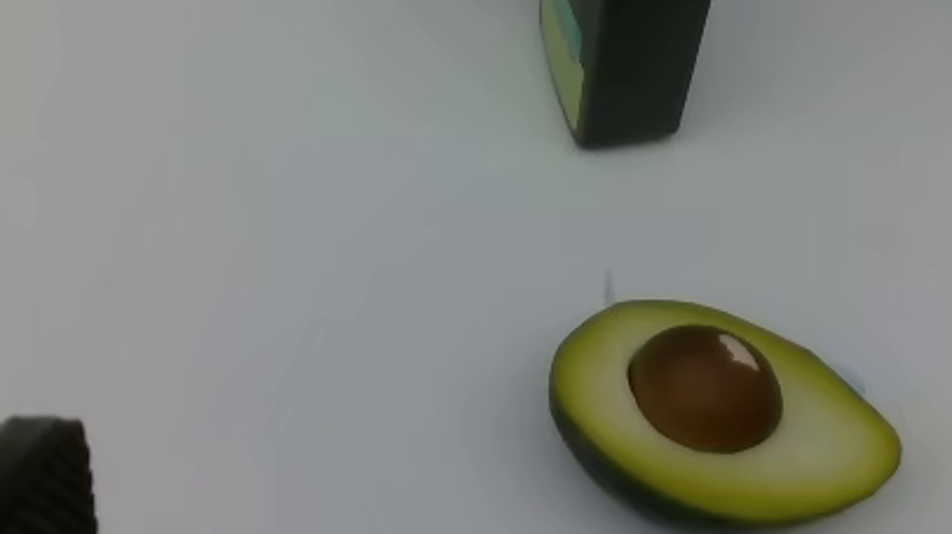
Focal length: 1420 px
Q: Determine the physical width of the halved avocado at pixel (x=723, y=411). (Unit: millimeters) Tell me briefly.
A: To fit around the halved avocado at pixel (x=723, y=411), the fingers should spread 57 mm.
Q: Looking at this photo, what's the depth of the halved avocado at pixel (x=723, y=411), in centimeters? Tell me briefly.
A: The halved avocado at pixel (x=723, y=411) has a depth from the camera of 35.7 cm.
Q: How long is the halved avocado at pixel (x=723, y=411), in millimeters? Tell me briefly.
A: Measured along its longest side, the halved avocado at pixel (x=723, y=411) is about 86 mm.
